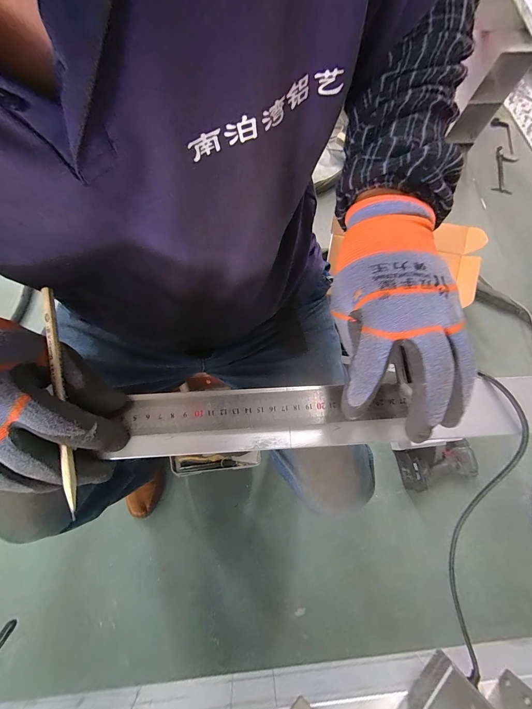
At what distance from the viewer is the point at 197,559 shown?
0.81 meters

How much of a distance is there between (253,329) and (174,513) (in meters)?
0.70

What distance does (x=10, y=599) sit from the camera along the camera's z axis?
2.641ft

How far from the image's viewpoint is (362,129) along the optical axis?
0.835 feet

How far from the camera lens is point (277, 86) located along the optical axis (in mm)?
167

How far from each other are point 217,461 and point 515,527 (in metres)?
0.90

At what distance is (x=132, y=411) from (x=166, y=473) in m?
0.71

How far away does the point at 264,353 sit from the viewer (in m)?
0.47

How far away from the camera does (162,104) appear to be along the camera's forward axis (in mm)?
151

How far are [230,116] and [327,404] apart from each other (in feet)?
0.68

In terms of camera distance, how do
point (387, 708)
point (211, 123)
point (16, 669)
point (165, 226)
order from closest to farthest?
point (211, 123) < point (165, 226) < point (387, 708) < point (16, 669)

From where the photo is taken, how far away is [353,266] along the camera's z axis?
214 mm

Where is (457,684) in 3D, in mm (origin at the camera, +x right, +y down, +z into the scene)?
(170, 293, 259)

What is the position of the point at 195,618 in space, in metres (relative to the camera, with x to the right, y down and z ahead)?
(-0.183, 0.685, 0.757)

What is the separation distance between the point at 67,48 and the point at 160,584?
103.2 centimetres

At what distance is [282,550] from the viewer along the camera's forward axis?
0.84 metres

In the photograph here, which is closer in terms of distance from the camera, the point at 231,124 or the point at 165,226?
the point at 231,124

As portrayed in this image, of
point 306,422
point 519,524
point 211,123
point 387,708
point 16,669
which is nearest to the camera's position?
point 211,123

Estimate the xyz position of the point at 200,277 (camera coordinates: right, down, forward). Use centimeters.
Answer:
(-6.2, -7.3, 27.4)

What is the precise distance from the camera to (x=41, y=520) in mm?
372

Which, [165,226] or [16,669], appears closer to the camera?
[165,226]

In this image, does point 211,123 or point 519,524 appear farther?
point 519,524

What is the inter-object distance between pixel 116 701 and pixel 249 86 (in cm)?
52.3
